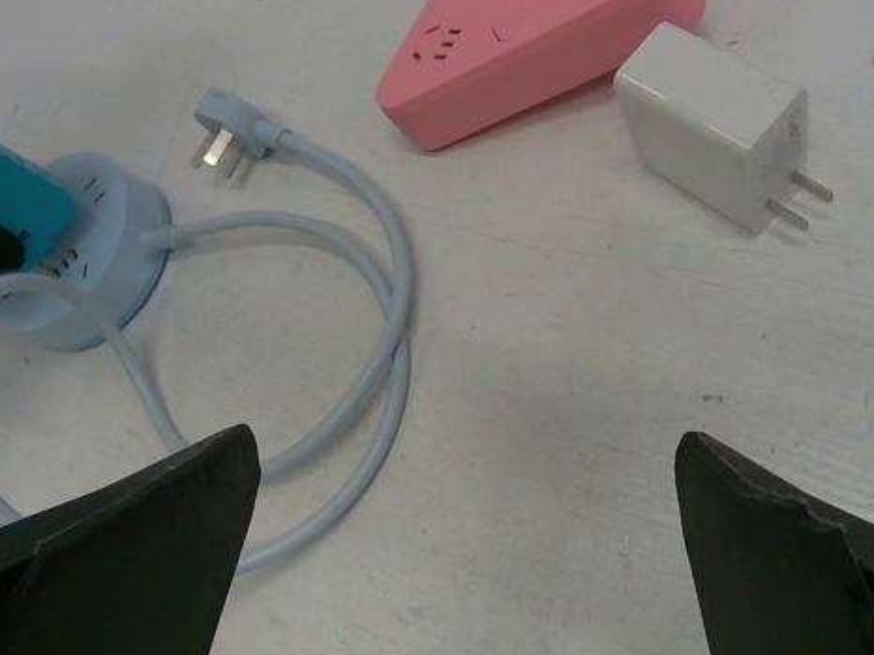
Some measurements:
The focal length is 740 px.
Prompt: Suppose the picture is drawn on a screen starting at its top row. Which shows up first, the white adapter or the hub?
Response: The white adapter

Prompt: Which side of the hub would I tap, right or left as seen in the image, to move it closer to the white adapter?
Response: Left

Prompt: In the camera image, which way should you move to go from the blue plug toward the white adapter, left or right?
Response: Right

Prompt: Say someone nudges the blue plug straight away from the middle of the picture. Would it slide left or right?
Response: Left

Prompt: Turn the image a quarter turn anticlockwise: which of the white adapter or the hub is then nearer the left-hand edge?
Response: The white adapter

Prompt: Where, left or right, would the hub be in a top-bottom flipped copy of the picture?
Response: Left

